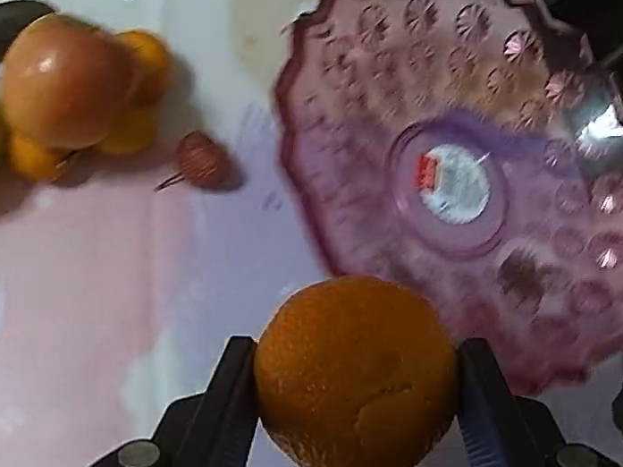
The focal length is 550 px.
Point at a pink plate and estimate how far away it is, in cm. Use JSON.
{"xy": [459, 151], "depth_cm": 37.5}
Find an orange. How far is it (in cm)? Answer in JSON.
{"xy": [355, 360], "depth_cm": 9.9}
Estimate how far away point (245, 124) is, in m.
0.328
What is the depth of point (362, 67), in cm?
33.4
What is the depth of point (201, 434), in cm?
8.2
